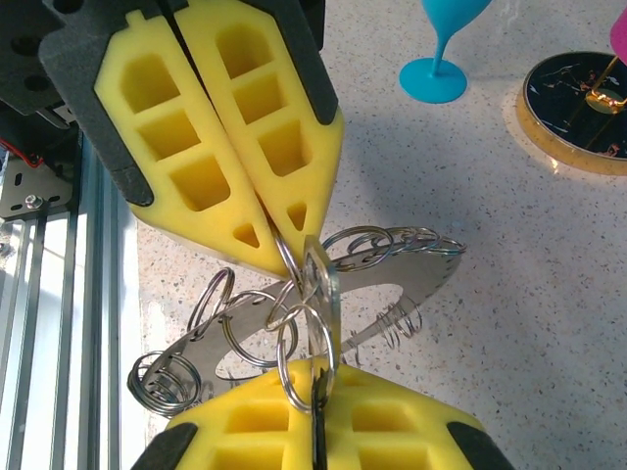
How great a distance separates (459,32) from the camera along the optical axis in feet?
1.553

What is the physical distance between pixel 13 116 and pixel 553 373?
49.8 cm

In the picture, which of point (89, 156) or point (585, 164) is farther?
point (89, 156)

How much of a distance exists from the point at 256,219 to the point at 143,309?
0.883ft

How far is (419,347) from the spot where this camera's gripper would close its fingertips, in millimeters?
218

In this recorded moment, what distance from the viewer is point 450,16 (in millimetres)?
341

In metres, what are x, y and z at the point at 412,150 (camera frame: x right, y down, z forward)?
(0.098, -0.089, 0.385)

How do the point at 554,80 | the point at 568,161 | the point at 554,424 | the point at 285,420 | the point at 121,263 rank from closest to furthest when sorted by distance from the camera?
the point at 285,420, the point at 554,424, the point at 121,263, the point at 568,161, the point at 554,80

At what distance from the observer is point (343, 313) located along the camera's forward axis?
0.306 meters

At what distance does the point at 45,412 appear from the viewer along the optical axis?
0.280 m

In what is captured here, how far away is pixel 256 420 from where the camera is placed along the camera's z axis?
0.237ft

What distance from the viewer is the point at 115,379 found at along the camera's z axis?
0.291 metres

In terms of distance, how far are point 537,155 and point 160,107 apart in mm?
391

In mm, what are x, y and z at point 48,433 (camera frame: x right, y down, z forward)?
(-192, 140, 273)

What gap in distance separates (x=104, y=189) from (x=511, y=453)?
415 mm

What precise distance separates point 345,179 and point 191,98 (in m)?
0.296

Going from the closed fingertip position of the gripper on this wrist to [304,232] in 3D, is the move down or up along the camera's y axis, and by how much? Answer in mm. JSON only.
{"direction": "up", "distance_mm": 36}

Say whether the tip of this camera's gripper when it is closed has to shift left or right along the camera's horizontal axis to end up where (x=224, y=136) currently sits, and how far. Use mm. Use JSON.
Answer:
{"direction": "left", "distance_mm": 21}

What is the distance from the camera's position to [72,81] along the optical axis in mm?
77

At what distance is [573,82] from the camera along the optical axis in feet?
1.286

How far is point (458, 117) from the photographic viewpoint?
404mm

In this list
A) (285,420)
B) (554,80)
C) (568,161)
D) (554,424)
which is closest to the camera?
(285,420)

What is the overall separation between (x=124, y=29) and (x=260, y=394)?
7.9 cm

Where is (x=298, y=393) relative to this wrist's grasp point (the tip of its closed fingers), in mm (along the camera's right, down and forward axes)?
(-5, -5, -19)

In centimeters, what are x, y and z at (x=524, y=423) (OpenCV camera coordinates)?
(14.5, 12.8, 26.2)

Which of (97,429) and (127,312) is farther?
(127,312)

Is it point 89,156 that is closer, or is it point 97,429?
point 97,429
